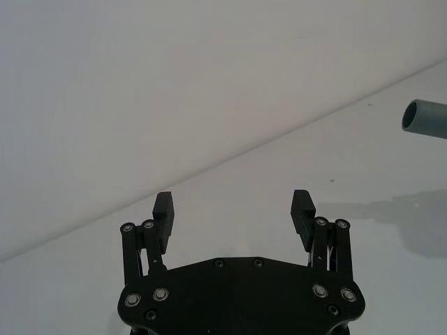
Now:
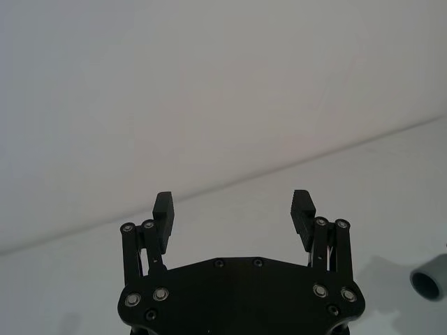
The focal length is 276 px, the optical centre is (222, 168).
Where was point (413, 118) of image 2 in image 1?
[403, 65]
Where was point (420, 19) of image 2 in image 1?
out of view
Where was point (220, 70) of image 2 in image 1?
[178, 31]
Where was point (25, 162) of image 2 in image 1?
out of view
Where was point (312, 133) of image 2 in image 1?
[295, 93]
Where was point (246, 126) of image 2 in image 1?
[221, 92]
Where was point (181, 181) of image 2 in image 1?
[162, 162]
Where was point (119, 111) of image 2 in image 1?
[76, 90]
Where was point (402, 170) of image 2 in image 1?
[399, 114]
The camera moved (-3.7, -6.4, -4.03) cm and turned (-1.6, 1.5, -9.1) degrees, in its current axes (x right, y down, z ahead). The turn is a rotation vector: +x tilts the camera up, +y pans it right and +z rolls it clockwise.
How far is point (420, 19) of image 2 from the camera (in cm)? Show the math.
Same point in image 1: out of view, so can't triangulate
Depth ≈ 51.8 cm
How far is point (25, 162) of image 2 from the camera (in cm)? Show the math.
Same point in image 1: out of view, so can't triangulate
Depth ≈ 39.6 cm
